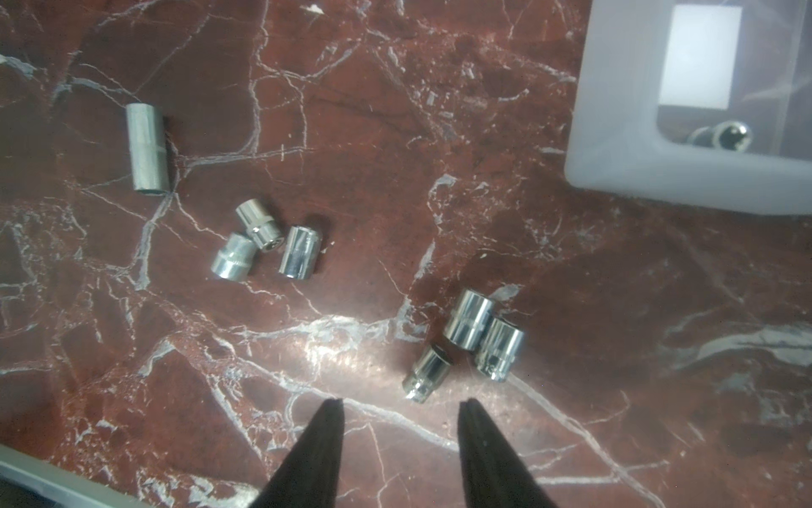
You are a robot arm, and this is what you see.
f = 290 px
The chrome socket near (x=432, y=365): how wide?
1.5cm
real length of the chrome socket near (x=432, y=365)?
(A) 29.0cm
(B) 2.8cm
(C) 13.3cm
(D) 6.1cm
B
